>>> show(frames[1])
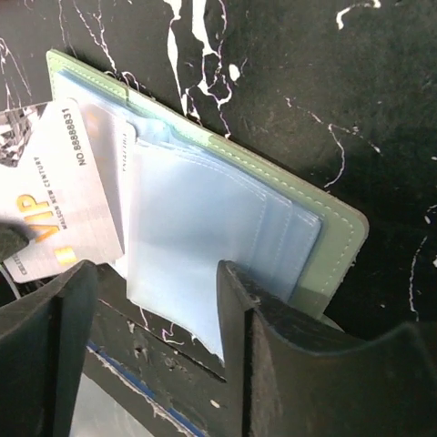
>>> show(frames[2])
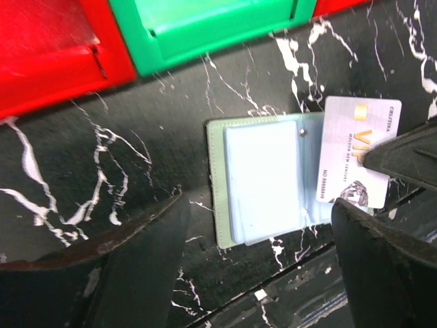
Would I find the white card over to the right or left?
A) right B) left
A
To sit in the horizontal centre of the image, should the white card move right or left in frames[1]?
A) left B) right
B
